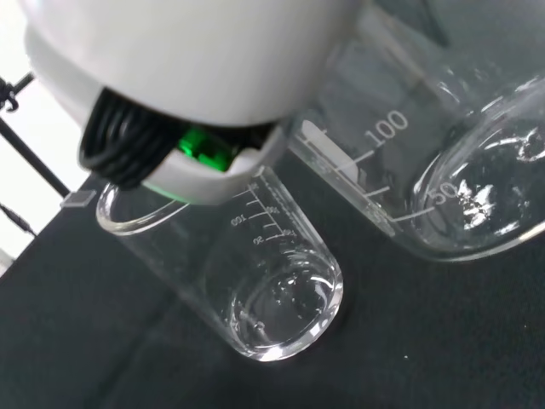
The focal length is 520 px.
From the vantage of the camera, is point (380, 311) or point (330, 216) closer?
point (380, 311)

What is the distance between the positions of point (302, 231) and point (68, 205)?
31.1cm

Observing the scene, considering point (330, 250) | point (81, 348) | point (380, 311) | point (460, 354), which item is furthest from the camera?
point (81, 348)

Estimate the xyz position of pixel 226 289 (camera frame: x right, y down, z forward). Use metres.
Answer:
(-0.023, 0.040, 0.250)

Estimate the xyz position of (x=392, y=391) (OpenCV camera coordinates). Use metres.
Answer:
(0.044, 0.070, 0.196)

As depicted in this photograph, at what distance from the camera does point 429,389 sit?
19.0 centimetres

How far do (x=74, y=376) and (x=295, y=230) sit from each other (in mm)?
160

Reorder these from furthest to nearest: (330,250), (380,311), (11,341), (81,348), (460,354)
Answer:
(11,341) → (81,348) → (330,250) → (380,311) → (460,354)

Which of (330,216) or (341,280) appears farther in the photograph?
(330,216)

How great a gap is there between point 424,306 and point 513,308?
34mm

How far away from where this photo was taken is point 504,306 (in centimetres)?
19.8

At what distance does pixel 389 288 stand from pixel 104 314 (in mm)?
191

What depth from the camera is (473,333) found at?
196 mm

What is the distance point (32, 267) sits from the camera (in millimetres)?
435

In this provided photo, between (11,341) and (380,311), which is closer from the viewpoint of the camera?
(380,311)

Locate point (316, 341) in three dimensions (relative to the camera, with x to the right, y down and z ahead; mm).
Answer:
(18, 60, 231)

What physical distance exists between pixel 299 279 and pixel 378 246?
4.2 centimetres

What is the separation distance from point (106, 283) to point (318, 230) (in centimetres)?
16.2

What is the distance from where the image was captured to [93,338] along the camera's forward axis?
1.050ft

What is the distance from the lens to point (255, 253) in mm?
259

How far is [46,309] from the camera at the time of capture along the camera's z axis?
375 mm

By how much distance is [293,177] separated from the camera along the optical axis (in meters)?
0.33

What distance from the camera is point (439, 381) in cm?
19.0
